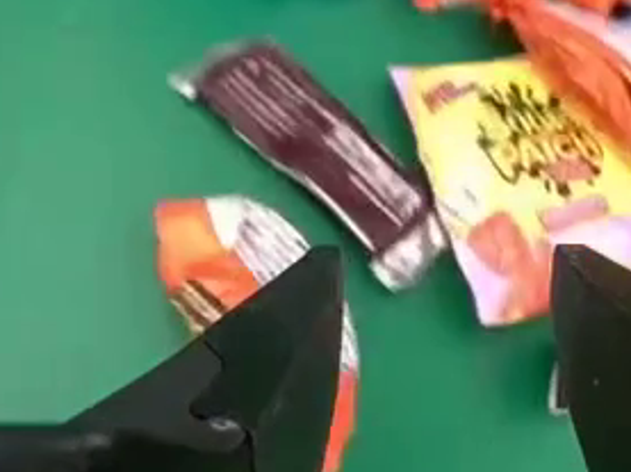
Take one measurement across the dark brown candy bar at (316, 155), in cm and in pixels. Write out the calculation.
Actual span: about 2.4 cm
Opposite edges: (295, 178), (353, 117)
Span in pixels = sqrt((353 - 295)^2 + (178 - 117)^2) = 84 px
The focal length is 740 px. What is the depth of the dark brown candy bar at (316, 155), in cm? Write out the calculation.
Depth = focal length * actual span / span in pixels = 740 * 2.4 / 84 = 21.1 cm
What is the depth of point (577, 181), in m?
0.21
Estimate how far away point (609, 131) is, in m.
0.23
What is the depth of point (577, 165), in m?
0.21
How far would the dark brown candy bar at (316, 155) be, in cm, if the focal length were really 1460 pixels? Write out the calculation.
Depth = focal length * actual span / span in pixels = 1460 * 2.4 / 84 = 41.7 cm
